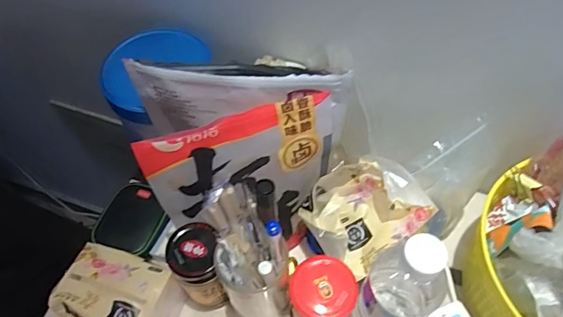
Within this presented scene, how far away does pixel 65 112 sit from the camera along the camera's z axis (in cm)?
90.3

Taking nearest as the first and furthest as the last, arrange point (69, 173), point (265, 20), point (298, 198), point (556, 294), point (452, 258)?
point (556, 294)
point (298, 198)
point (452, 258)
point (265, 20)
point (69, 173)

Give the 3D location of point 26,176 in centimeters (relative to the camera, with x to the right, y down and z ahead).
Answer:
(-78.7, 5.5, 133.2)

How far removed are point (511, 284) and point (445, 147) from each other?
6.89 inches

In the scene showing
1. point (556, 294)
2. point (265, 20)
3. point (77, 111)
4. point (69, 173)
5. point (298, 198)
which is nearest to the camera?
point (556, 294)

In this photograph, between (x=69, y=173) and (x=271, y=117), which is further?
(x=69, y=173)

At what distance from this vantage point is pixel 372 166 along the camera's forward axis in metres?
0.44

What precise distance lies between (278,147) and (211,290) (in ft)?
0.60

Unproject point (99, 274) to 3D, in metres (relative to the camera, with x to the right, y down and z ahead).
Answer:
(-0.204, 0.129, 0.479)

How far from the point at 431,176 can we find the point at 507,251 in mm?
106

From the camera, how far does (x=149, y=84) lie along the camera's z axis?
1.413 ft

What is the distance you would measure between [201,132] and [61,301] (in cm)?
25.5

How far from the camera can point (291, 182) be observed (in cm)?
46.6

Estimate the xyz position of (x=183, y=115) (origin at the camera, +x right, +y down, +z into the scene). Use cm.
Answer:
(-10.2, -4.4, 45.3)

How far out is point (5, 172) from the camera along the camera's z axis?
1.31 meters

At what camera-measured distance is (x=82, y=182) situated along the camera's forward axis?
51.04 inches

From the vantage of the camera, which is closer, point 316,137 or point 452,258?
point 316,137

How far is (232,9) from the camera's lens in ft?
2.03

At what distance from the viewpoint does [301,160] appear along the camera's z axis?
44.9cm

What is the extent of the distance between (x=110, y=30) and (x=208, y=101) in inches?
12.75

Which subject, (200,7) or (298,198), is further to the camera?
(200,7)

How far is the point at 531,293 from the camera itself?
0.38m

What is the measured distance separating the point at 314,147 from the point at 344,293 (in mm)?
148
